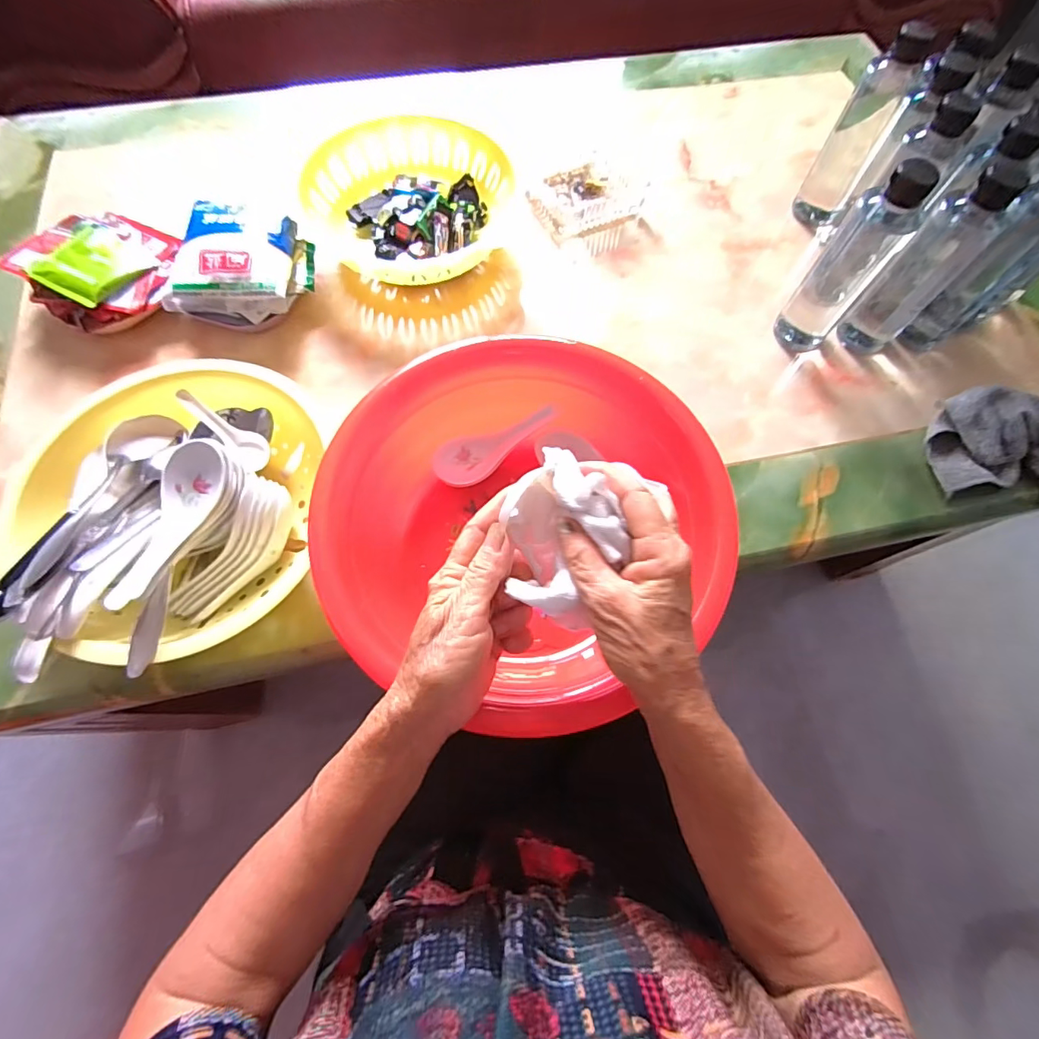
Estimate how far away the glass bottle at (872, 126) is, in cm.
52.9
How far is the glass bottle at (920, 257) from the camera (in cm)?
45.6
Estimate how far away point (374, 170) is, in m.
0.527
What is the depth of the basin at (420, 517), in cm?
39.7
